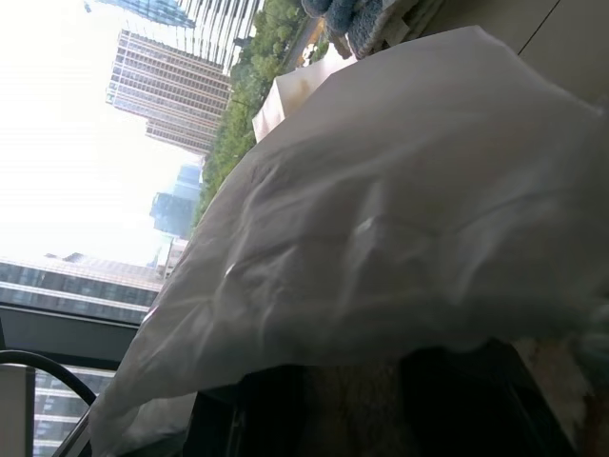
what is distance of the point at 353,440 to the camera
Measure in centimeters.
Approximately 6.9 cm
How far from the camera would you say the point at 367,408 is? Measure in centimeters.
Approximately 7.0 cm
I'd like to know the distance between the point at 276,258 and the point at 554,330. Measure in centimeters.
Approximately 5.0 cm
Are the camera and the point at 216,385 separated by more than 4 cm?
Yep
